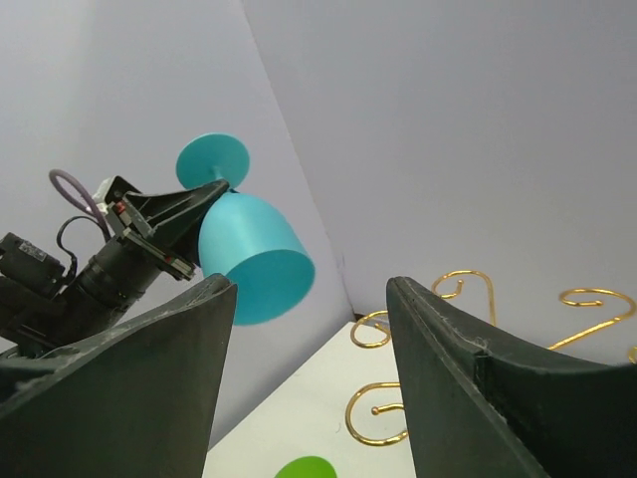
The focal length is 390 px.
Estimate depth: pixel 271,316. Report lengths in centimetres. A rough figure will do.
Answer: 32 cm from the camera.
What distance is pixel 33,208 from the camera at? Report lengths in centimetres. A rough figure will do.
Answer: The camera is 59 cm from pixel 33,208.
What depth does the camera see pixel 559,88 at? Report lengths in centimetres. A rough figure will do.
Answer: Around 51 cm.
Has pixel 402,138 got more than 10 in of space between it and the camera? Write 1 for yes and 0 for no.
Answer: 1
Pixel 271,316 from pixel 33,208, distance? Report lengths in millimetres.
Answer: Estimated: 486 mm.
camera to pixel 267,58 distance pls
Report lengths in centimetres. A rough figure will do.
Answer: Looks like 83 cm.
